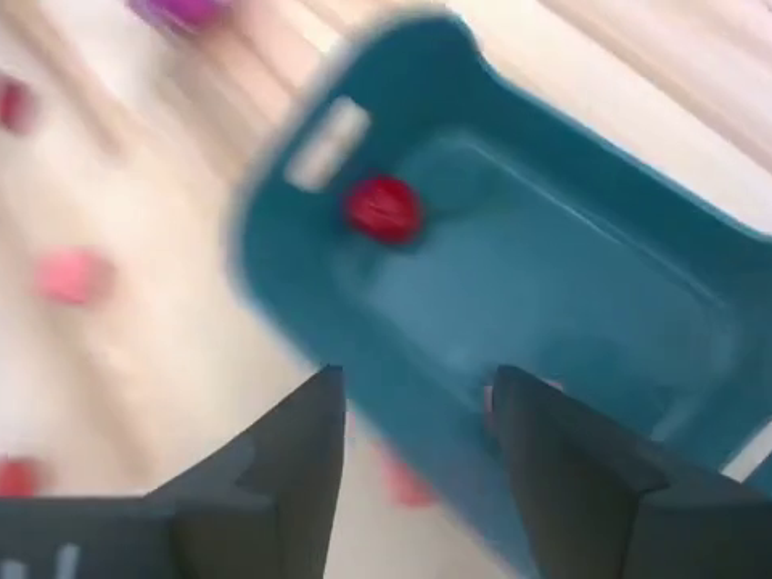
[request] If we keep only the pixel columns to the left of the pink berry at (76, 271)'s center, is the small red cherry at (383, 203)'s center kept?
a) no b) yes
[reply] a
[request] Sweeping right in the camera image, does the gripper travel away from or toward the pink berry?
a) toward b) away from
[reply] b
